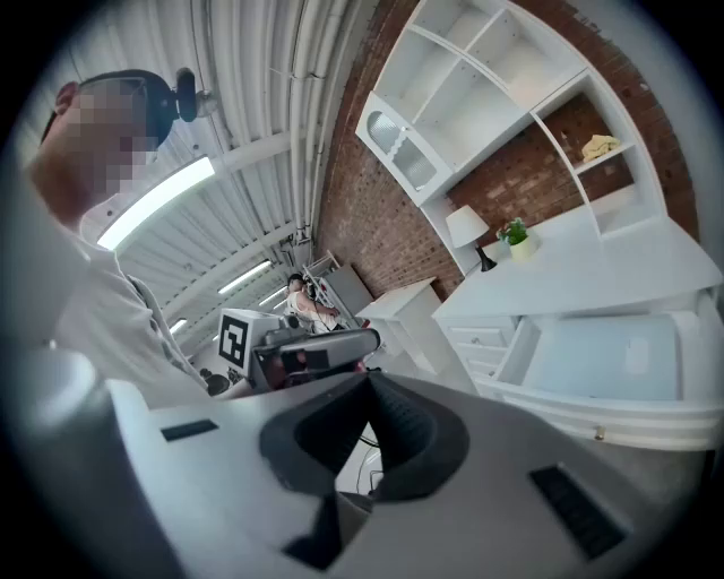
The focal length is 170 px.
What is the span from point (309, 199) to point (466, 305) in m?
2.484

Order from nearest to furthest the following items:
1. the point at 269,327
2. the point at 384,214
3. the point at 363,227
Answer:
the point at 269,327, the point at 384,214, the point at 363,227

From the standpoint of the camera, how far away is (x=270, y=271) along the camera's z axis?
4416mm

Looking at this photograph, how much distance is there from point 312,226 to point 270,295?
9.313 ft

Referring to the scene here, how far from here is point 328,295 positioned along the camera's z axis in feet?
9.818

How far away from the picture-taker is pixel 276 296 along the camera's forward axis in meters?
4.968

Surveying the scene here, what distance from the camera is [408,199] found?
1.318 metres

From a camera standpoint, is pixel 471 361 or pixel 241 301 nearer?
pixel 471 361

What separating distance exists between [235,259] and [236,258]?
0.031 metres

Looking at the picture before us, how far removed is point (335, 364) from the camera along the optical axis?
0.160 m

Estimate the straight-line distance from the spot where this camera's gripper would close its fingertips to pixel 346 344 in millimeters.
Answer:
58

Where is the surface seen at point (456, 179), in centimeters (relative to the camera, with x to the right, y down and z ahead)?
(48.1, -59.5, 77.7)

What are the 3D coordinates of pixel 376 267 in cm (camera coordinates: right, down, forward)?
(11.7, -29.9, 243.5)

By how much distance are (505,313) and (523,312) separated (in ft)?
0.221

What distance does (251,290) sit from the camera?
13.934ft

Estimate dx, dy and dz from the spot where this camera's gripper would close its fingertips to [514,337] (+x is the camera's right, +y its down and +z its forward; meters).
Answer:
(0.452, 0.098, 0.309)

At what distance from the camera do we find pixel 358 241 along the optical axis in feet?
7.905

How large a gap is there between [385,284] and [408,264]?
0.745 meters

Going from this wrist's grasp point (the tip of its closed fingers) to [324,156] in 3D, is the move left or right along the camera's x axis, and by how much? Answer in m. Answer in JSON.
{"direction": "left", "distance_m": 0.522}

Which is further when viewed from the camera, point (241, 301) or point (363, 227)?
point (241, 301)

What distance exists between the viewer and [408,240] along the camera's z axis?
1608mm

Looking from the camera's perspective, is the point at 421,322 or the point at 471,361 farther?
the point at 421,322

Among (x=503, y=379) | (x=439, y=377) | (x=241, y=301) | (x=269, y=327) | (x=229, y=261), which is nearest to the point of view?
(x=269, y=327)

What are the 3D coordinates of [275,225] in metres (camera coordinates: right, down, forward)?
(-1.785, -1.211, 2.952)

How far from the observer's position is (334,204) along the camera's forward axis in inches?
90.90

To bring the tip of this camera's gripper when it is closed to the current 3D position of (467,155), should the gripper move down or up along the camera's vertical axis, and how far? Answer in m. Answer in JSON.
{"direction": "up", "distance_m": 0.779}

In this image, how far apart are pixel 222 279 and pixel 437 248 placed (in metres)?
3.966
